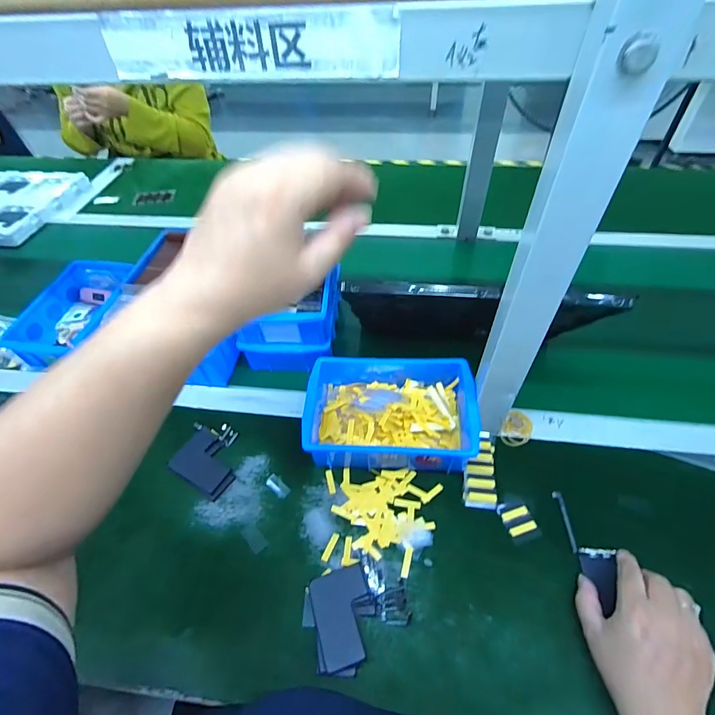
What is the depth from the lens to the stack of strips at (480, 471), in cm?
47.7
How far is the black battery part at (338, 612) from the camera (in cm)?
37.5
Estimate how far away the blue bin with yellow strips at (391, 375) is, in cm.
50.6
